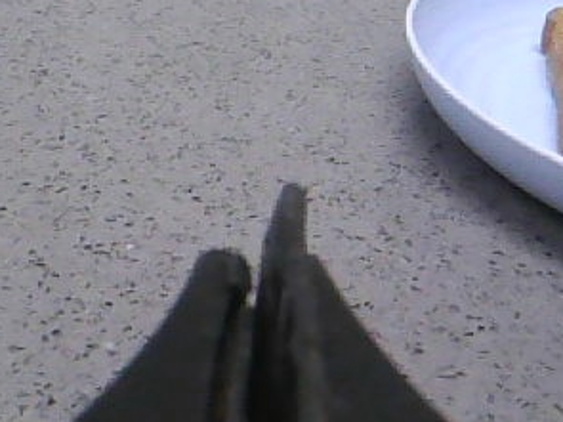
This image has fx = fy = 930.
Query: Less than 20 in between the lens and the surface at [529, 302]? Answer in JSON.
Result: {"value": true}
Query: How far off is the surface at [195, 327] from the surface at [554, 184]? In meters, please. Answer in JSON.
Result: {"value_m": 0.184}
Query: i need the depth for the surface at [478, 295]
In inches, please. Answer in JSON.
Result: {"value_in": 9.8}
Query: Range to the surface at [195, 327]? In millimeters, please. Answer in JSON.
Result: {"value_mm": 94}
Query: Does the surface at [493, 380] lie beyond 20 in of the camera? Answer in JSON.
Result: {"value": false}
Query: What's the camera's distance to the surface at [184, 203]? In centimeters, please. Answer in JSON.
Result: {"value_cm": 27.0}
